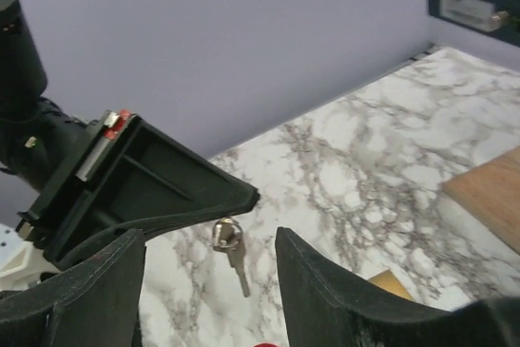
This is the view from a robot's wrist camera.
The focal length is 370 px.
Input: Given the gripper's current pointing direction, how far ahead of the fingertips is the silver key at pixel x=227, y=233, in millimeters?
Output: 37 mm from the fingertips.
